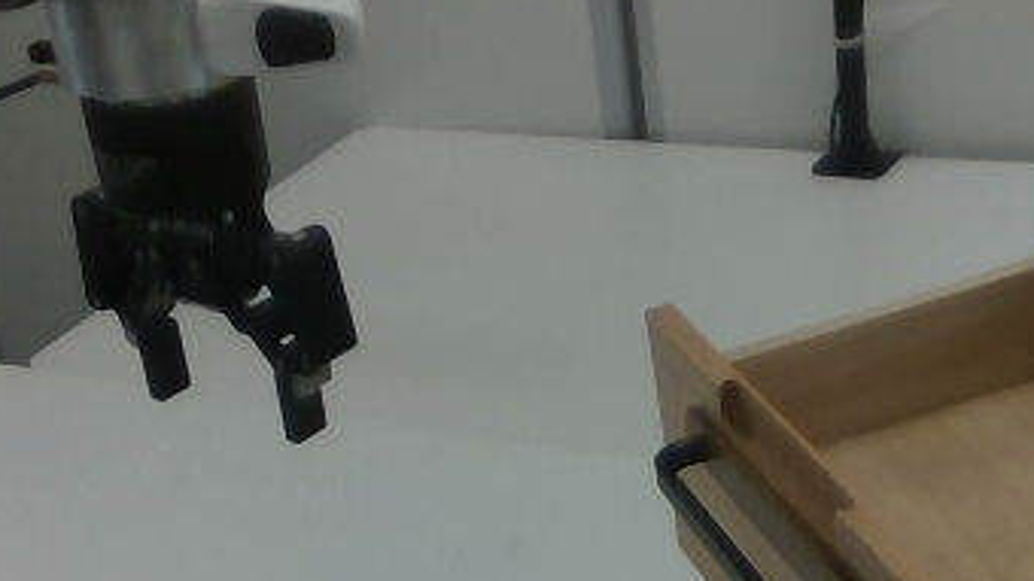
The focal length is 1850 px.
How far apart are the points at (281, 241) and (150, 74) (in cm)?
8.7
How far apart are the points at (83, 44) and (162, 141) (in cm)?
5.0
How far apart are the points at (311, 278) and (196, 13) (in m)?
0.121
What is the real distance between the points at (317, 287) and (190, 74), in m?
0.105
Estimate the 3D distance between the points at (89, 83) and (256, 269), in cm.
11.2
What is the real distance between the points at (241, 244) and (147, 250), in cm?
5.4
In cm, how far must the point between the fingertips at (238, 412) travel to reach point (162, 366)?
4.7
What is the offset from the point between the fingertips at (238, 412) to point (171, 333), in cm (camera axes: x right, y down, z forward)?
-3.5, -3.9, 1.1
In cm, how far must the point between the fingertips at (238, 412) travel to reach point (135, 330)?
6.3
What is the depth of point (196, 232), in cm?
82.3
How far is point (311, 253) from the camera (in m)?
0.805
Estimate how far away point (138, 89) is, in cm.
76.0
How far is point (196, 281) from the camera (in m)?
0.826
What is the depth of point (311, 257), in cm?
80.5
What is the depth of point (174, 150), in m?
0.781
